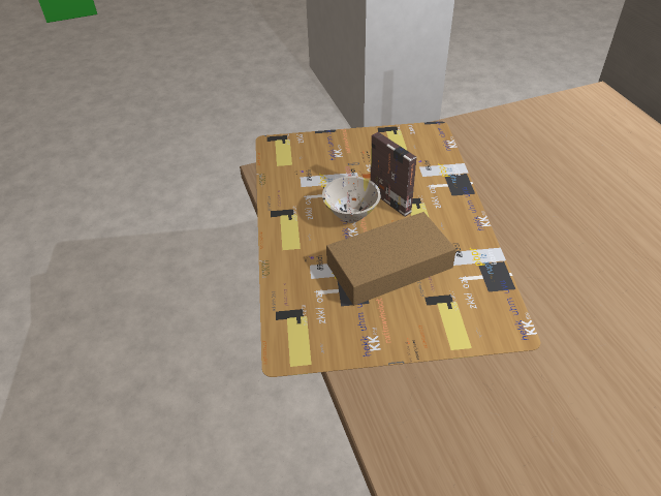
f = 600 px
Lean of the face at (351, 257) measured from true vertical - 90 degrees
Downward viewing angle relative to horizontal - 46 degrees
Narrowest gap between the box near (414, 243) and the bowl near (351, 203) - 1.3 inches
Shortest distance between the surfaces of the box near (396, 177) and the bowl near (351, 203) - 0.7 inches
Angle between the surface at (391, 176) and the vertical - 0 degrees
